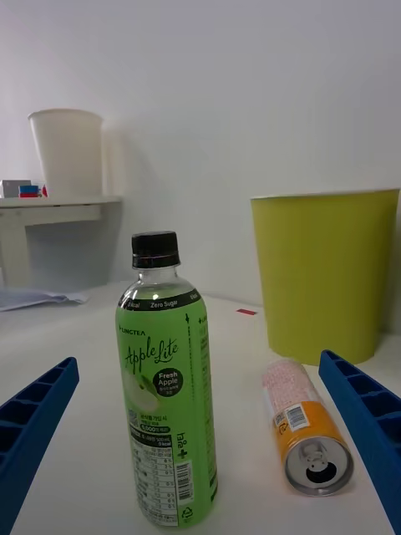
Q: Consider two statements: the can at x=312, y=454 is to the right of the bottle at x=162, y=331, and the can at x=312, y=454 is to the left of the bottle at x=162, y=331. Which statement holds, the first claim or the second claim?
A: the first claim
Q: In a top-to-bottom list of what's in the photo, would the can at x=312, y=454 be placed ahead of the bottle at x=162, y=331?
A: no
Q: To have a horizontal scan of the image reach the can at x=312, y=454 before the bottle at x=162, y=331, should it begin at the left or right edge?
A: right
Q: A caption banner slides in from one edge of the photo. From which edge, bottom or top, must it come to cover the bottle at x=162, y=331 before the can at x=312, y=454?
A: top
